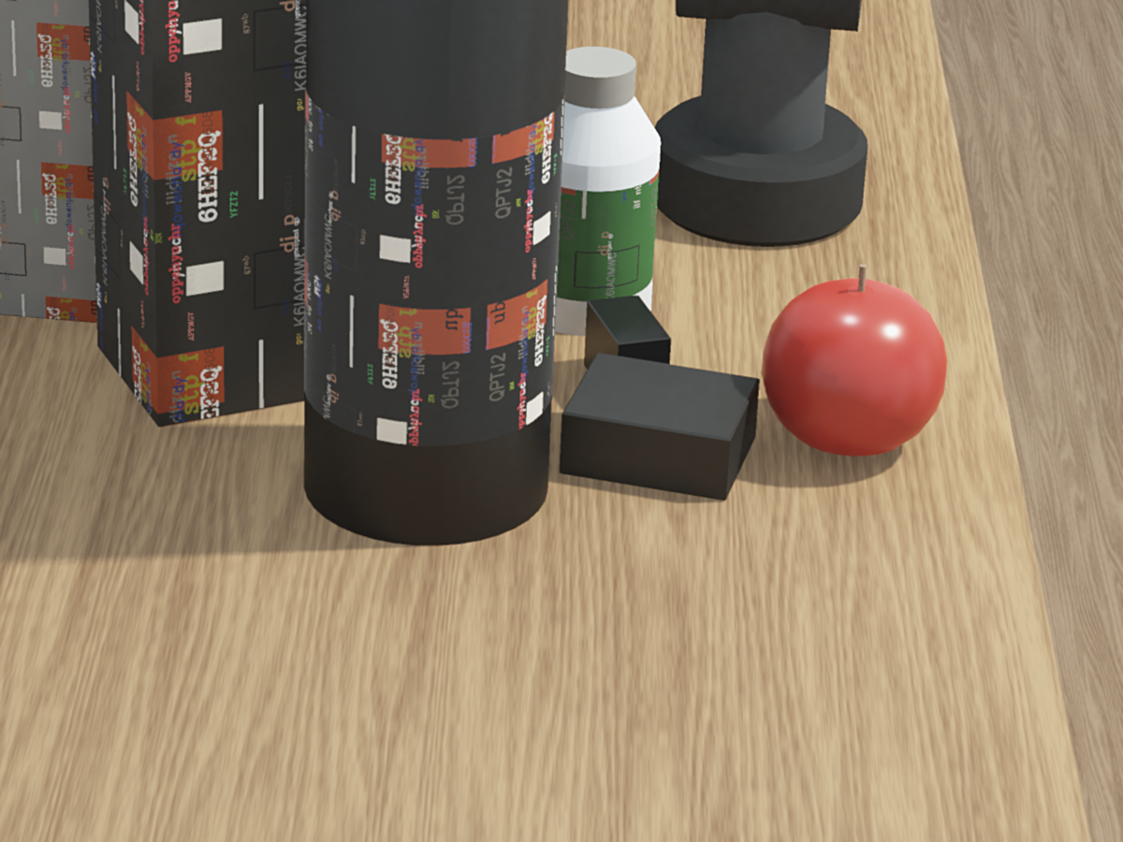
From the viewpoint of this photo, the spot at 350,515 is 1.26 m away.
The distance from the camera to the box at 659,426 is 1.29 m.
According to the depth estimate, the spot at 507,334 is 1.23 m from the camera.
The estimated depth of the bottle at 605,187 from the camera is 1.37 m.
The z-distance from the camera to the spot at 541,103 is 1.20 m.
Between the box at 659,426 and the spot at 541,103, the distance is 0.15 m.
